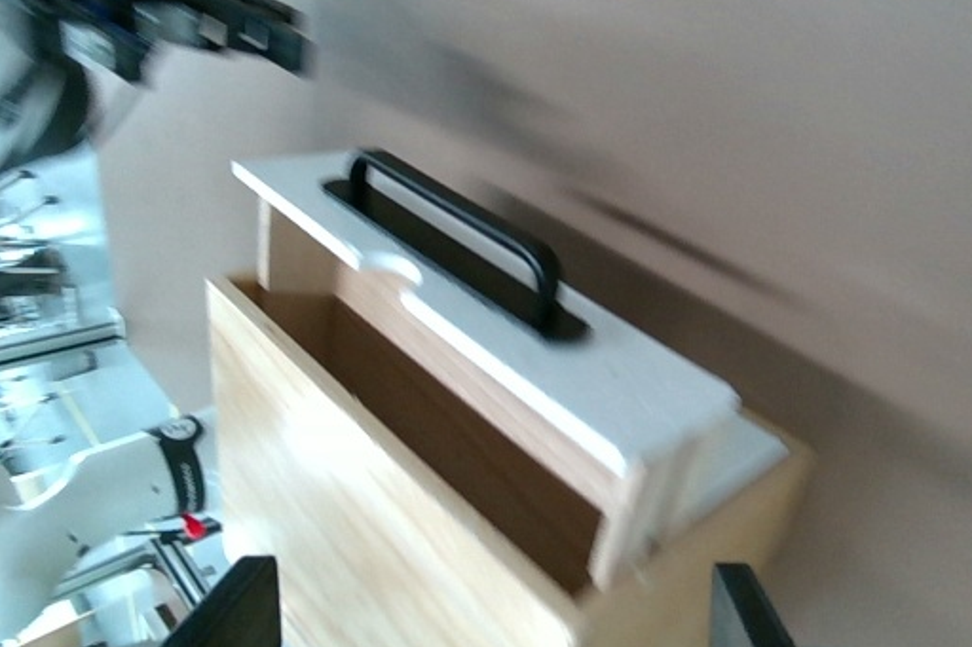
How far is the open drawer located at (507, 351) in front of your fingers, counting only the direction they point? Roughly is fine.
137 mm forward.
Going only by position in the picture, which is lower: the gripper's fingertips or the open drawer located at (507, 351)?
The gripper's fingertips are lower in the picture.
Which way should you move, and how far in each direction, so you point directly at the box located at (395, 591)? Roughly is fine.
Slide 67 mm to the left and 111 mm down.
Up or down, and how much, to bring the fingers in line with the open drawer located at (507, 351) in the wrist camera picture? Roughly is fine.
Should be 27 mm up.
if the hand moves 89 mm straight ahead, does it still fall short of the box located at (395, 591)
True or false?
True
